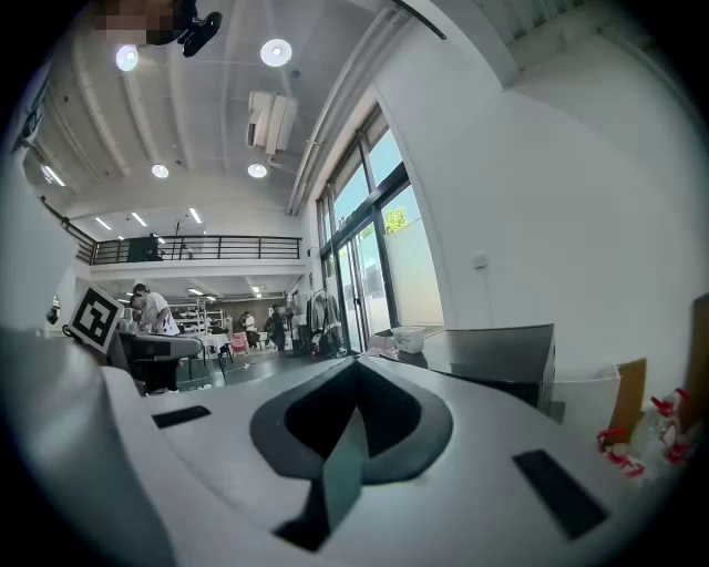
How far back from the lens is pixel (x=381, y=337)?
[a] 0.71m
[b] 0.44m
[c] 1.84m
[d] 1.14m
[c]
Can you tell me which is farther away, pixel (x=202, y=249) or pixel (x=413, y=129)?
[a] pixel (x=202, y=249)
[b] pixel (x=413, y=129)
[a]
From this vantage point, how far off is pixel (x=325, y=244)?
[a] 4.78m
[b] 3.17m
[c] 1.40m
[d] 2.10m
[a]
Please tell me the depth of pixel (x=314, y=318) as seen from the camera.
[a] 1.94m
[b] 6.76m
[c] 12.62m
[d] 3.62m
[d]
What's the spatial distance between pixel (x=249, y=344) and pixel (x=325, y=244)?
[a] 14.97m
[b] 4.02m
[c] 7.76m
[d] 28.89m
[b]
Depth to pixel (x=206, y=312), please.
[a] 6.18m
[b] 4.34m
[b]
